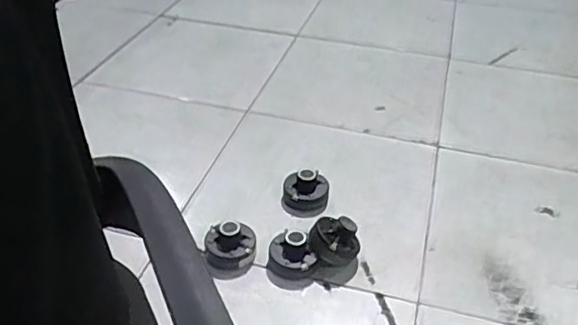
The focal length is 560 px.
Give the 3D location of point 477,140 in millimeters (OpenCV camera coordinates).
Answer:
(359, -43, 1064)

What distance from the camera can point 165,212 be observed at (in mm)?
524

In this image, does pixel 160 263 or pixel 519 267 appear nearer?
pixel 160 263

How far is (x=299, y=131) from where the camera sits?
3.451ft

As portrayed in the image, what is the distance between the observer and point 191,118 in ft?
3.61

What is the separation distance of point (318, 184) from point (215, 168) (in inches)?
8.14

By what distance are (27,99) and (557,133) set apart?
1067 mm

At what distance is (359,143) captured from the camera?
3.489ft

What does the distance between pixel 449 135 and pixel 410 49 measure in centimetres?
30.3

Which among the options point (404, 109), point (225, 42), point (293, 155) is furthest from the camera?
point (225, 42)

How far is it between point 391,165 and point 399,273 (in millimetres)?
251

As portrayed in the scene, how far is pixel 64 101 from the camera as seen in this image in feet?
0.96

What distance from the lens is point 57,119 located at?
29.5cm

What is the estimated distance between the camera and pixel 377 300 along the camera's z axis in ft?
2.60

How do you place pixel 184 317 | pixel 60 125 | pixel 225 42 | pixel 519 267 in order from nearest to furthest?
pixel 60 125 < pixel 184 317 < pixel 519 267 < pixel 225 42

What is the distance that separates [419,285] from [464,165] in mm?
308

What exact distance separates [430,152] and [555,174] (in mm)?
227

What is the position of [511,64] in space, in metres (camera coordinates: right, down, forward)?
(0.503, -0.221, 1.257)

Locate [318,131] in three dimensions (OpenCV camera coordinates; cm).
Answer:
(5.7, -6.0, 107.1)

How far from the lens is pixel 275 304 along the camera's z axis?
0.79 meters

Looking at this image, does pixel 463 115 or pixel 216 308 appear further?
pixel 463 115

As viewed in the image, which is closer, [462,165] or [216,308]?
[216,308]

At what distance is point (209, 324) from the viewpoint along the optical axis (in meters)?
0.44
